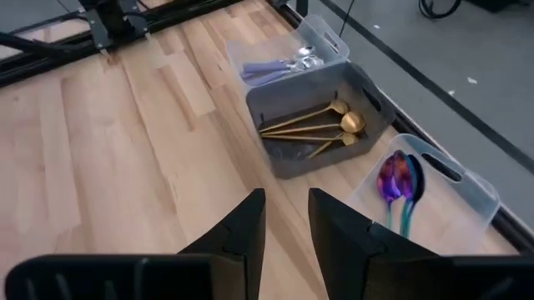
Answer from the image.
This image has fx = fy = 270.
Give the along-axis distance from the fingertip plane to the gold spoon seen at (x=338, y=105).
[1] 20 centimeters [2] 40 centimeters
2
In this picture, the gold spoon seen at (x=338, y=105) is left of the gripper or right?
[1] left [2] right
2
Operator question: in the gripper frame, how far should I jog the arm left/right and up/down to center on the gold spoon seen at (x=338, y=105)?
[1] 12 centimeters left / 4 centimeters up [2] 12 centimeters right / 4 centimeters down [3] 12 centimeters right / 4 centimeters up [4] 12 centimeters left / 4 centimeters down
2
